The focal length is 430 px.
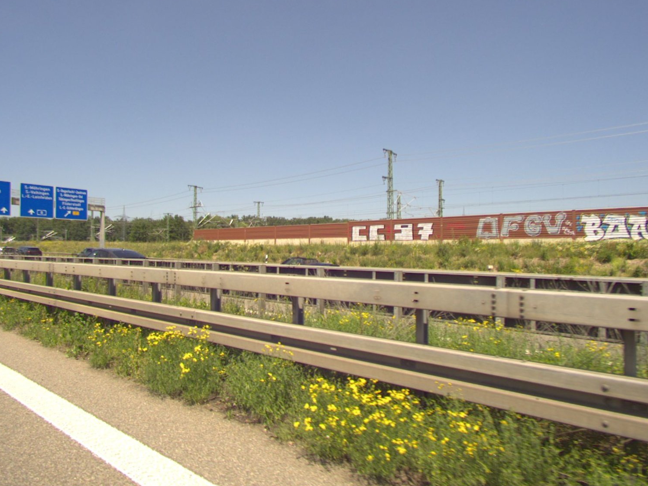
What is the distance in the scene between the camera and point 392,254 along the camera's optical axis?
127 feet

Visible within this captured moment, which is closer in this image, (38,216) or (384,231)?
(384,231)

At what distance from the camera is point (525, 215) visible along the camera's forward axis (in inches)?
1379

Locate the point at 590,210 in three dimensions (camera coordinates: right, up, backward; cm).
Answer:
(1908, 227, -3250)

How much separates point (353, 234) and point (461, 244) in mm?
11505

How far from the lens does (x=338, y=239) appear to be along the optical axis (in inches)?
1800

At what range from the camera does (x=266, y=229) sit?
51691mm

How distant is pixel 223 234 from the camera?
5578cm

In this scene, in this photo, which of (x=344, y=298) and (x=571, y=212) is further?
(x=571, y=212)

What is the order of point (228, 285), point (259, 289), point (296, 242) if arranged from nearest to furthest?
point (259, 289)
point (228, 285)
point (296, 242)

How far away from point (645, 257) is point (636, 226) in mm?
3344

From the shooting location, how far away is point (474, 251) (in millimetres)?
35208

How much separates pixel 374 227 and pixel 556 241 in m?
15.8

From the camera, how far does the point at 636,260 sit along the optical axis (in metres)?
28.5

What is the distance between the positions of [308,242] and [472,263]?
19.5m

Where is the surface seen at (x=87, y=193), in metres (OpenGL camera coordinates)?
(-33.06, 6.69, -58.17)

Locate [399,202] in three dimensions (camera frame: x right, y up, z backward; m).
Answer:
(10.87, 5.78, -63.45)

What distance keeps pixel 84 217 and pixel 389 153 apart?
139ft

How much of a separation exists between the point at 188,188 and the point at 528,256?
5994 centimetres

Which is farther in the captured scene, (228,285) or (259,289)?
(228,285)

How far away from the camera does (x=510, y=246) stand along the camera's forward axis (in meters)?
34.0

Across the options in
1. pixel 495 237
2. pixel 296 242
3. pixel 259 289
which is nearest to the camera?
pixel 259 289

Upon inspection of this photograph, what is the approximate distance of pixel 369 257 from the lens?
40.2m
